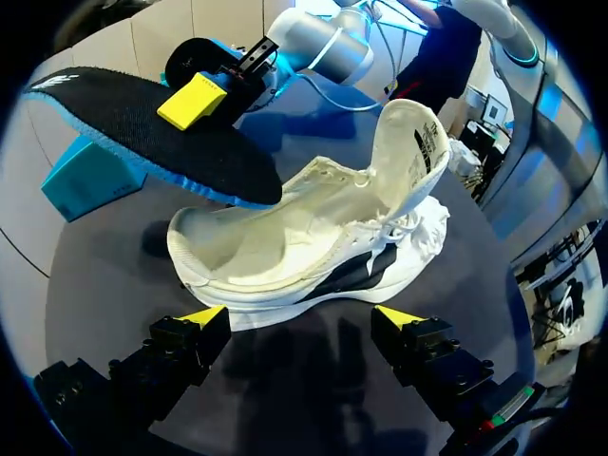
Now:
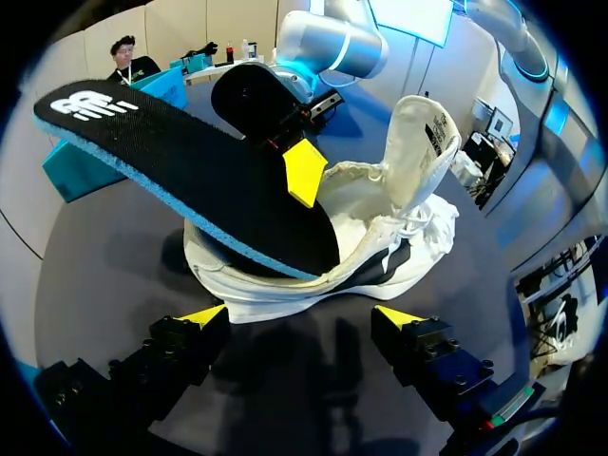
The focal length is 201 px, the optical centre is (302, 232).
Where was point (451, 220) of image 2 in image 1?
[441, 222]
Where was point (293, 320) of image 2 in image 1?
[291, 324]
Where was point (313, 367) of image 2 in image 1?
[312, 368]
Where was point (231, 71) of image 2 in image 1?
moved
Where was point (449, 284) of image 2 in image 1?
[445, 282]
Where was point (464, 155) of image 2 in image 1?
[460, 144]
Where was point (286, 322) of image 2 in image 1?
[284, 327]
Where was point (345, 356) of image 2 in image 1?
[342, 357]
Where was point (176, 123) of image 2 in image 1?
moved
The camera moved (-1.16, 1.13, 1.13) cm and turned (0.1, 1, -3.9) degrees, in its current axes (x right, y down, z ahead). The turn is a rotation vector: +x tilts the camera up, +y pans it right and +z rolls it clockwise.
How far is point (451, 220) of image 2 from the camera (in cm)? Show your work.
Match in image 1: (441, 222)
Lens distortion: too large to triangulate
Depth by eye ≈ 16.0 cm
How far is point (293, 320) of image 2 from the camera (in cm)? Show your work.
Match in image 1: (291, 324)
Lens distortion: too large to triangulate
Depth by eye ≈ 17.6 cm
